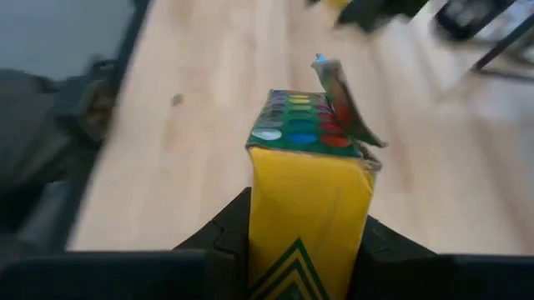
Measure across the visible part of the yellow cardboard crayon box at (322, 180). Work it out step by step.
Physical size ≈ 2.7 cm
Edge pixels: (254, 180), (374, 180)
Size in pixels = 374 − 254 = 120 px
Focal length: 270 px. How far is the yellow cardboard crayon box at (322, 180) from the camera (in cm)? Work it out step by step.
Depth = focal length × physical size ÷ size in pixels = 270 × 2.7 ÷ 120 = 6.1 cm
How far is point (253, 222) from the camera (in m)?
0.066
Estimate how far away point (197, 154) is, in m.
0.285
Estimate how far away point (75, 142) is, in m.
0.246
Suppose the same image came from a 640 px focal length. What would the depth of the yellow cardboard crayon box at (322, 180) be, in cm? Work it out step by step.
Depth = focal length × physical size ÷ size in pixels = 640 × 2.7 ÷ 120 = 14.4 cm
